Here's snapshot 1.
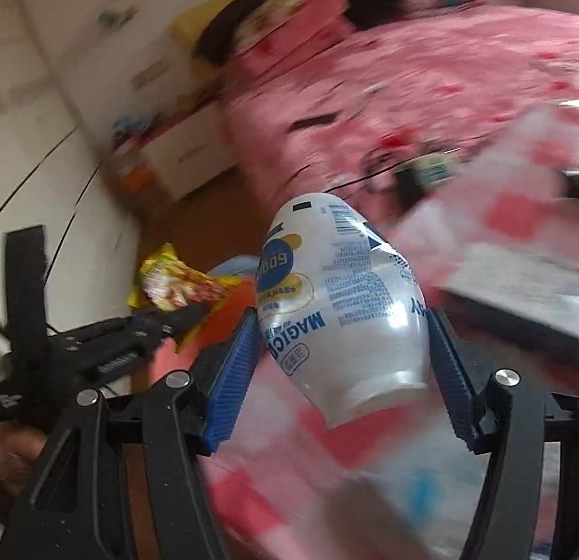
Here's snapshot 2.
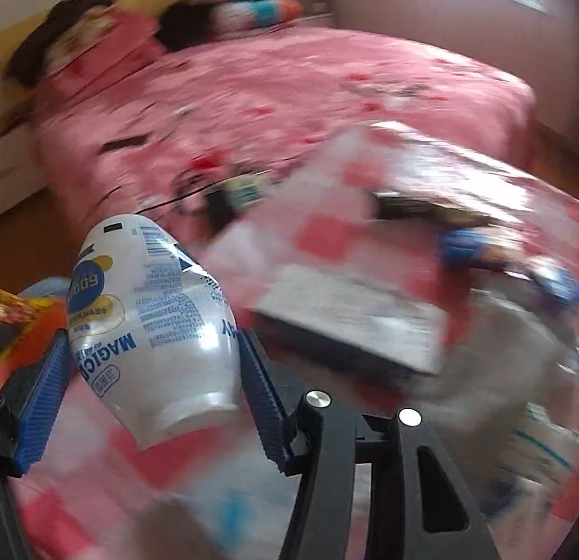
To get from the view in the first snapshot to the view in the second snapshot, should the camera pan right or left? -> right
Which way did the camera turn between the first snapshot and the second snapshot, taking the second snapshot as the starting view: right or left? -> left
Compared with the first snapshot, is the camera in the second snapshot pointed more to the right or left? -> right
